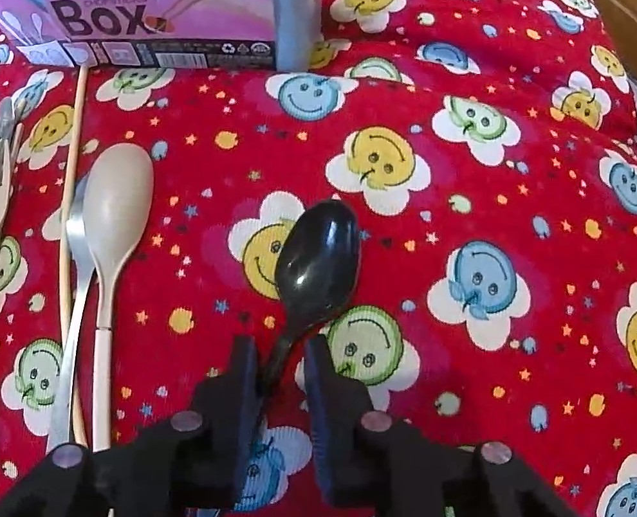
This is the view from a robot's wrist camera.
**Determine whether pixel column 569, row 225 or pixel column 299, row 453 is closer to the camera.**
pixel column 299, row 453

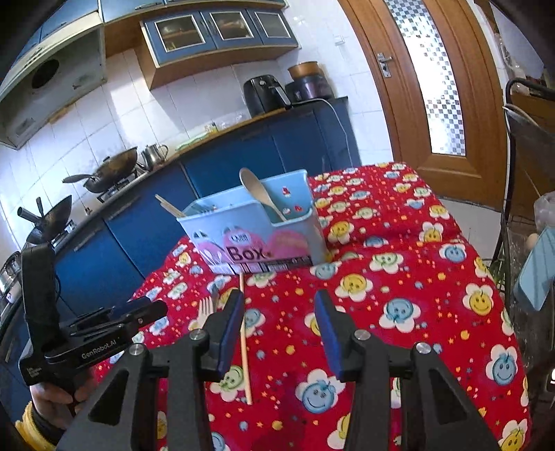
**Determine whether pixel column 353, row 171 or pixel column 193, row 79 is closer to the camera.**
pixel column 353, row 171

